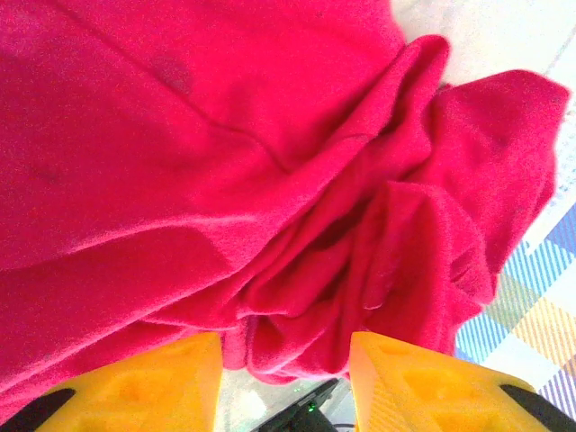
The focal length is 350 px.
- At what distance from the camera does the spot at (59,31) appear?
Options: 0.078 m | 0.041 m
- 0.078 m
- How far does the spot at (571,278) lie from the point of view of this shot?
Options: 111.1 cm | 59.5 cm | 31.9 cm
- 59.5 cm
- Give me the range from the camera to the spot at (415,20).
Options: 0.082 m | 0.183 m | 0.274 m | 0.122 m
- 0.183 m
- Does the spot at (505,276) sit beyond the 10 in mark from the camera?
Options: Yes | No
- Yes
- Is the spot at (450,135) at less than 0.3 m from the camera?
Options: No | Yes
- Yes
